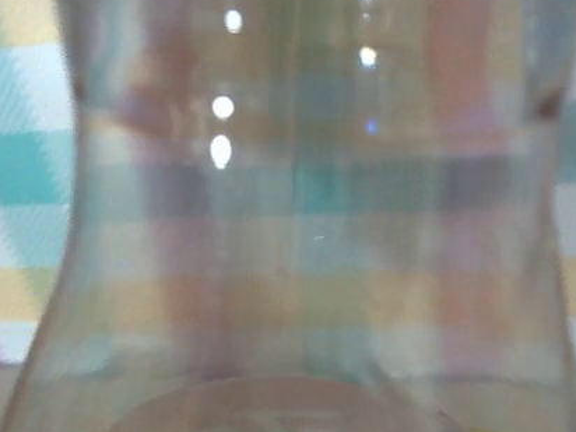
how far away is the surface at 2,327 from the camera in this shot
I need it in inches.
29.2in.

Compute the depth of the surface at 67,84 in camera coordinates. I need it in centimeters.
56.0cm.

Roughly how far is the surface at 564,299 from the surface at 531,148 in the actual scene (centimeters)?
18.8cm.

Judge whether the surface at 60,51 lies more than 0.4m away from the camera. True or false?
True.

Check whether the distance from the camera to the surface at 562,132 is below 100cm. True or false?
True.

